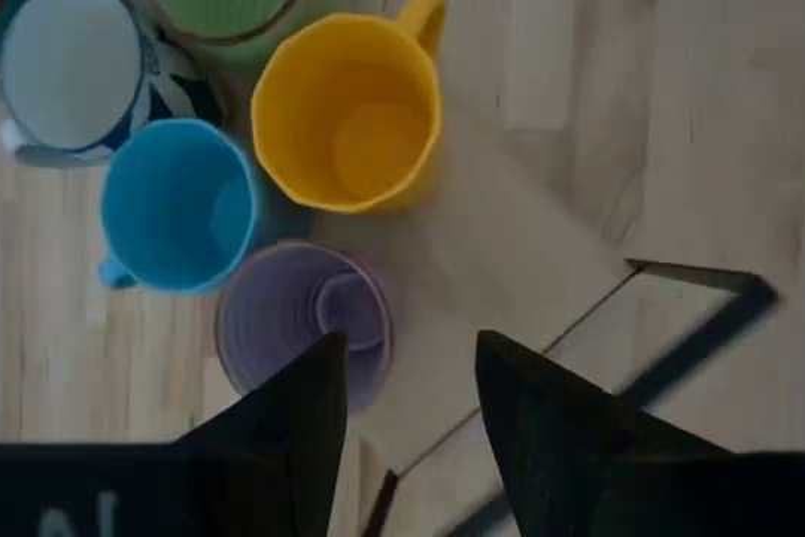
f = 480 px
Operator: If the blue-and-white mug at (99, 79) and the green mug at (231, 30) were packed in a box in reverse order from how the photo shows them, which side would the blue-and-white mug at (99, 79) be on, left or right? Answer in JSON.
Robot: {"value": "right"}
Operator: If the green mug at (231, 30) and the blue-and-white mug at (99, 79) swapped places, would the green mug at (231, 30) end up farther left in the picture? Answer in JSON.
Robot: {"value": "yes"}
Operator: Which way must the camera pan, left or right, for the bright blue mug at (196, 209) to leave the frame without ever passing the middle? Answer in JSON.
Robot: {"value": "right"}
